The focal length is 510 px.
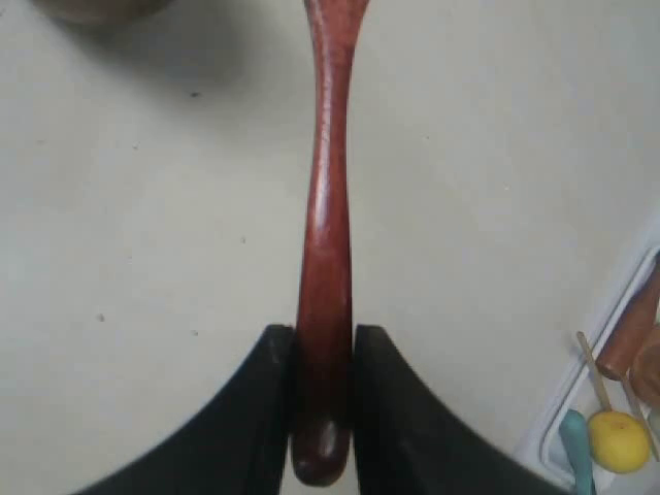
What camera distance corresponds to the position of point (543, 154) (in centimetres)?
41.4

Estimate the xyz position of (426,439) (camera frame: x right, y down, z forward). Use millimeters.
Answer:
(14, 30, 72)

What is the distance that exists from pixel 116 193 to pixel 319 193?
16.0cm

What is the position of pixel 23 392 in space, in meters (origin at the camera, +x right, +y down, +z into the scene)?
(-0.138, 0.075, 0.232)

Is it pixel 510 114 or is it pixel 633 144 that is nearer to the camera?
pixel 510 114

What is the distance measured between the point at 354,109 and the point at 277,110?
51mm

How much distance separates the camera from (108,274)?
0.243m

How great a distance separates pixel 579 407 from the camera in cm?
52.1

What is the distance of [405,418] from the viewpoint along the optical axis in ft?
0.256

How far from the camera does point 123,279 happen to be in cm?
24.7

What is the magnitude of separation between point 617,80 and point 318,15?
0.428 m

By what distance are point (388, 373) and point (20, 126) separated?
0.640 feet

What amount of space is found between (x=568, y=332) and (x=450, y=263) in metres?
0.194

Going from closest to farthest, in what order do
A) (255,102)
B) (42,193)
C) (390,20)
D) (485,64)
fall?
1. (42,193)
2. (255,102)
3. (390,20)
4. (485,64)

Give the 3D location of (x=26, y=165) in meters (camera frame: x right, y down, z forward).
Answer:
(-0.127, -0.026, 0.216)

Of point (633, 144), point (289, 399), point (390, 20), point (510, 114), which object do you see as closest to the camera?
point (289, 399)

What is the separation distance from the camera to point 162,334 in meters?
0.264

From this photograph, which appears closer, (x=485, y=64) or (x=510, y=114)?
(x=485, y=64)

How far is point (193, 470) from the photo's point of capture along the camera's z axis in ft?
0.207

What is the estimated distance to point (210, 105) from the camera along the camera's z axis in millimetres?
254

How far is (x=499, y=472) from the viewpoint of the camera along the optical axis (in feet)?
0.210

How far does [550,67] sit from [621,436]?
0.367 metres
